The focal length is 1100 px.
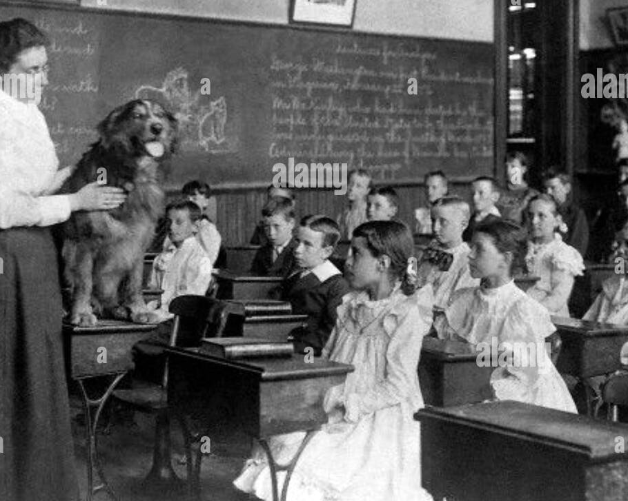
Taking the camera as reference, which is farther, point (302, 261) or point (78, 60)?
point (78, 60)

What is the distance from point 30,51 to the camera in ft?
8.91

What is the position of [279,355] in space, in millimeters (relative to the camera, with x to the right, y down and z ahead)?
(-90, 277, 2903)

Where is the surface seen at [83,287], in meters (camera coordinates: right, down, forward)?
(-0.69, 0.11, 3.29)

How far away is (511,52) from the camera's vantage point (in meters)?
10.5

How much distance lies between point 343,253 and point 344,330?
272cm

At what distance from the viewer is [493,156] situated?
366 inches

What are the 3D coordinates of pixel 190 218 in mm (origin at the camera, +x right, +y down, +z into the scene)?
(-635, -163, 5648)

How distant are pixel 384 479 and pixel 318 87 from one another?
5314 mm

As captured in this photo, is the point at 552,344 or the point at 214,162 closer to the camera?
the point at 552,344

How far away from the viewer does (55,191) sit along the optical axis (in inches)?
127

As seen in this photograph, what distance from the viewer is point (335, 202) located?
8.36m

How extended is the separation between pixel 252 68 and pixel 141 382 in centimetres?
363

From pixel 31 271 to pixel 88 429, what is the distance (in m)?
0.98

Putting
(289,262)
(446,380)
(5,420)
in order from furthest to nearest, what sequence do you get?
1. (289,262)
2. (446,380)
3. (5,420)

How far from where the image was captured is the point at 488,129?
925 centimetres

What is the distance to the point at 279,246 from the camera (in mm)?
5639

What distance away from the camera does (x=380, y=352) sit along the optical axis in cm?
328

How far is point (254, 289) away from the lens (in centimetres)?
511

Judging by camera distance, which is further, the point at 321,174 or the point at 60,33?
the point at 321,174

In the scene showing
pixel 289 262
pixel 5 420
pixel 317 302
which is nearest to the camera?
pixel 5 420

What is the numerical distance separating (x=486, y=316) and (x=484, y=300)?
0.07 metres

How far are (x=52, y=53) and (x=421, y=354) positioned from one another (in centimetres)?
428
